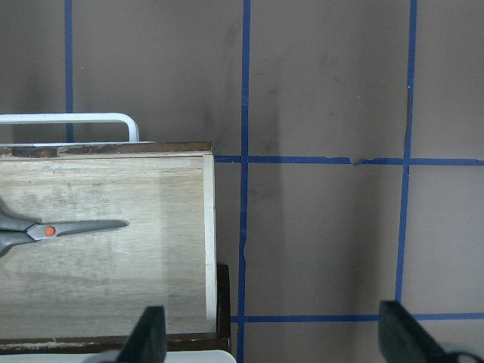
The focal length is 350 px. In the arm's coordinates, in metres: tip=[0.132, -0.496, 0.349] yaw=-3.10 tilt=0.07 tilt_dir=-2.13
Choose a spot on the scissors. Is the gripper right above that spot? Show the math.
Scissors: pixel (17, 231)
Spot straight below the gripper: (243, 213)
Gap right in the image ≈ -0.251 m
Gap up in the image ≈ 0.001 m
Image right, in the arm's axes = (cos(yaw), sin(yaw)) = (cos(-3.10), sin(-3.10)) = (-0.999, -0.042)
Image up, in the arm's axes = (-sin(yaw), cos(yaw)) = (0.042, -0.999)
Move = gap right × image right + gap up × image up = -0.251 × (-0.999, -0.042) + 0.001 × (0.042, -0.999) = (0.251, 0.010) m
New position = tip + move = (0.132, -0.496) + (0.251, 0.010) = (0.383, -0.486) m
Length of the move = √(0.251² + 0.010²) = 0.251 m
Lined up (within 0.02 m)? 0.251 ≥ 0.02, so no
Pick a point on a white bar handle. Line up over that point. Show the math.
White bar handle: pixel (110, 117)
Spot straight below the gripper: (243, 213)
Gap right in the image ≈ -0.138 m
Gap up in the image ≈ 0.119 m
Image right, in the arm's axes = (cos(yaw), sin(yaw)) = (cos(-3.10), sin(-3.10)) = (-0.999, -0.042)
Image up, in the arm's axes = (-sin(yaw), cos(yaw)) = (0.042, -0.999)
Move = gap right × image right + gap up × image up = -0.138 × (-0.999, -0.042) + 0.119 × (0.042, -0.999) = (0.143, -0.113) m
New position = tip + move = (0.132, -0.496) + (0.143, -0.113) = (0.275, -0.609) m
Length of the move = √(0.143² + (-0.113)²) = 0.182 m
Lined up to begin with (within 0.02 m)? 0.182 ≥ 0.02, so no
